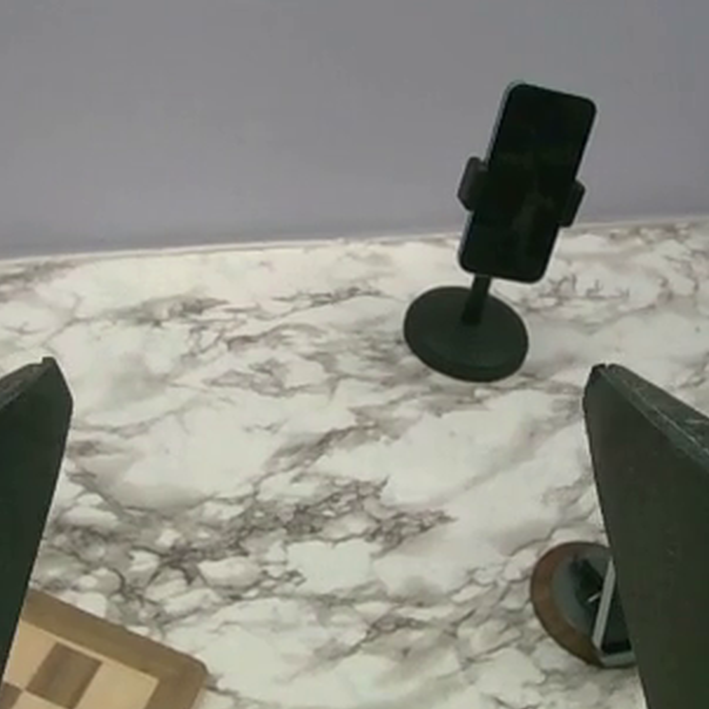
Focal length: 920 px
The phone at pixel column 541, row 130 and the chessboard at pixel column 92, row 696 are four hundred sixty-one millimetres apart.
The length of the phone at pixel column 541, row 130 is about one hundred forty-four millimetres.
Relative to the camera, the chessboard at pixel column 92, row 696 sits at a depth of four hundred ninety-seven millimetres.
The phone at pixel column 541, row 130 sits six hundred sixty-one millimetres from the camera.
